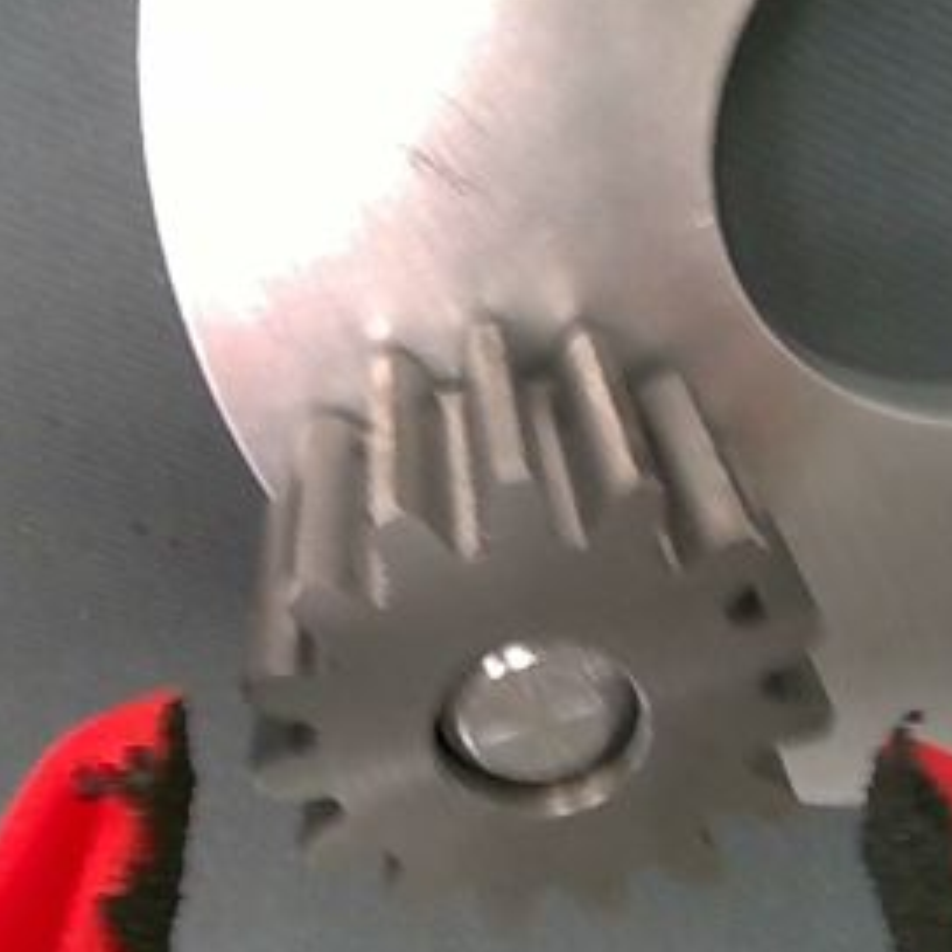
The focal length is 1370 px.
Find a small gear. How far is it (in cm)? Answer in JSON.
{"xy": [530, 666], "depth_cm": 9.5}
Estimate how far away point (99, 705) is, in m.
0.141
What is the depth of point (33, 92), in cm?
11.1
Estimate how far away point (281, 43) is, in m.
0.104
